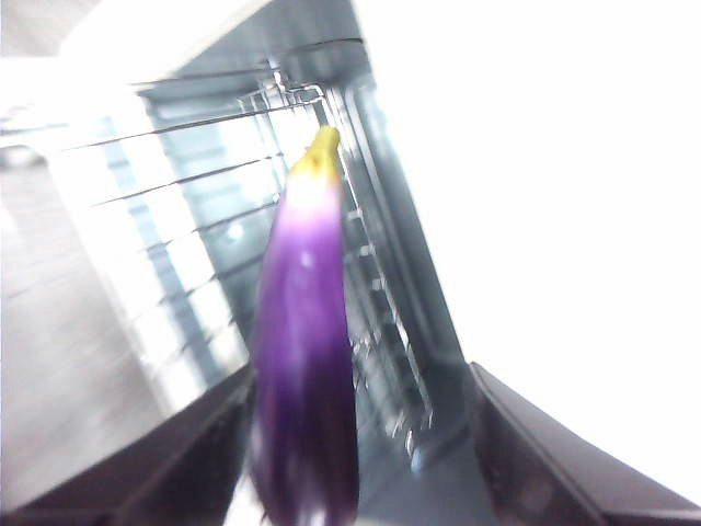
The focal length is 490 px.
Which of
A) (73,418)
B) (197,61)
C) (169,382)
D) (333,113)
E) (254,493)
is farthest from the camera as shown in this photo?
(333,113)

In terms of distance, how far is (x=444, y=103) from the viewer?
173mm

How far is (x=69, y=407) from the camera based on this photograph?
0.797 feet

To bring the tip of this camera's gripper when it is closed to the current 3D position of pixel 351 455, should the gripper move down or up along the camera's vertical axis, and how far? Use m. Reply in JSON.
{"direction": "down", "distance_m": 0.028}

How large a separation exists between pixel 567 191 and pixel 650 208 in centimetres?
2.5

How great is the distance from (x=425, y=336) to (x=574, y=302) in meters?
0.189

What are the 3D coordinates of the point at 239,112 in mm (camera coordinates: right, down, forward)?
(-75, -94, 310)

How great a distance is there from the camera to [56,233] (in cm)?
24.6

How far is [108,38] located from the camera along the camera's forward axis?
0.210m

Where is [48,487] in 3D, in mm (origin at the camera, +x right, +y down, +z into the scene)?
(-146, 106, 232)

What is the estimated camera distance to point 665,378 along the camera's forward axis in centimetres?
17.9

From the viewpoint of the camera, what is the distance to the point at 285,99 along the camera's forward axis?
320mm

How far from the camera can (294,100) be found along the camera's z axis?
0.321 metres

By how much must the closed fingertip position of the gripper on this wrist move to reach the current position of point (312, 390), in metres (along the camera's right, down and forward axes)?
(-0.015, 0.009, 0.024)

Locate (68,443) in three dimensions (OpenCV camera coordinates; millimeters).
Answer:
(-141, 88, 241)

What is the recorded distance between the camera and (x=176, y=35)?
0.195 meters

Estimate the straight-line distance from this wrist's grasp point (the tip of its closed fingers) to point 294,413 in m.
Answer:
0.031

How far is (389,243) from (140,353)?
0.574 feet

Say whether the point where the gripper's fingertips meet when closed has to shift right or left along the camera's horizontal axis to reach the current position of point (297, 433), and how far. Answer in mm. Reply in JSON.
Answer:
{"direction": "left", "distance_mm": 19}

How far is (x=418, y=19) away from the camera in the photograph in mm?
167

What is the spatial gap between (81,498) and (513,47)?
0.533ft

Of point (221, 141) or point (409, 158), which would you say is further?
point (221, 141)

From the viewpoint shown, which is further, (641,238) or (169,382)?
(169,382)

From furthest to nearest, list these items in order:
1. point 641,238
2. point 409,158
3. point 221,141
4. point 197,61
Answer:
point 221,141, point 197,61, point 409,158, point 641,238

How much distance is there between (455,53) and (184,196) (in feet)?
0.598

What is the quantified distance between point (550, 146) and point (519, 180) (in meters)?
0.015
